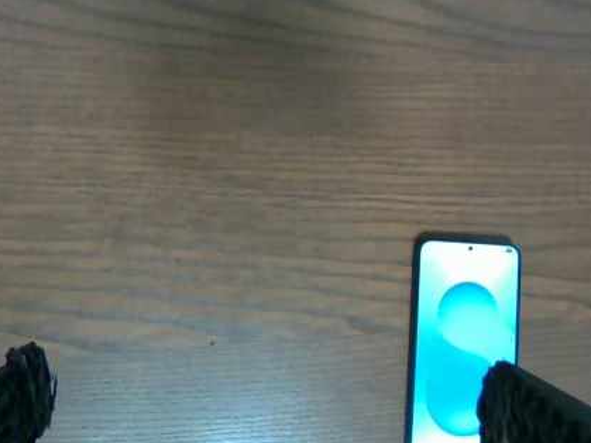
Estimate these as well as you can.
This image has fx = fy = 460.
Query: 9.2 cm forward along the gripper axis — would that still leave it short of the phone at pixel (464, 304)? Yes or no?
Result: yes
Query: How much left-right adjustment before the fingers are lined up with the phone? No need to be exact.
Result: 13 cm to the right
